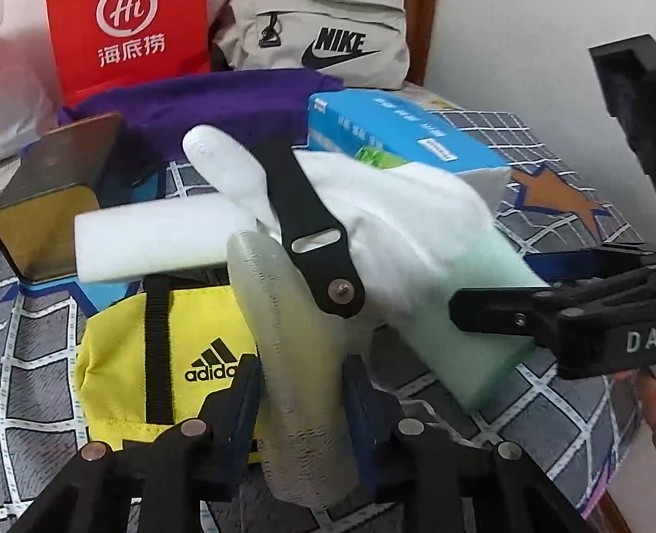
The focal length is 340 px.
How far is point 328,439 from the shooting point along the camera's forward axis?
4.00 inches

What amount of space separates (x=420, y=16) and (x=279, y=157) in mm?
755

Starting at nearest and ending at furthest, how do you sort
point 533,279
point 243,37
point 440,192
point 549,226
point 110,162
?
point 533,279 → point 440,192 → point 110,162 → point 549,226 → point 243,37

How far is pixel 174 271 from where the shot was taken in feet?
0.419

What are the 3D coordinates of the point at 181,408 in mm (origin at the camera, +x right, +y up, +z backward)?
(-52, -51, -104)

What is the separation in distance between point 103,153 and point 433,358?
0.216m

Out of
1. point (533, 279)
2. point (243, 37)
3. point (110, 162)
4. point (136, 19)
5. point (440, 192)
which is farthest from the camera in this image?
point (243, 37)

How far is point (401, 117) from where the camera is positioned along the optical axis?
229 millimetres

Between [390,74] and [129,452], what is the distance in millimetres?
613

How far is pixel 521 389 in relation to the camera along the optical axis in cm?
14.5

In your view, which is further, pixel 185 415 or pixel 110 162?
pixel 110 162

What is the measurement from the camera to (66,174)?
13.7 cm

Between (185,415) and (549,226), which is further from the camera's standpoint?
(549,226)

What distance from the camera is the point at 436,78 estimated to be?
27.24 inches

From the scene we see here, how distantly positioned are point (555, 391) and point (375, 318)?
109 mm

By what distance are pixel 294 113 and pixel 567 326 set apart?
0.893 ft

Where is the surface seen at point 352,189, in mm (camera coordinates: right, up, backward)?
(11, 34, -147)

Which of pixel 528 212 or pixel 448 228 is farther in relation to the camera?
pixel 528 212

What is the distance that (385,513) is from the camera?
0.332 feet

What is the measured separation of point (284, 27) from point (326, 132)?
0.295 meters

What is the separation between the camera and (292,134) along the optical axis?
11.46 inches

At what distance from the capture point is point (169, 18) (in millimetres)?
326

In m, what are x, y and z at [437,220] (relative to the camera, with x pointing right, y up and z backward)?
(0.048, 0.020, -0.139)
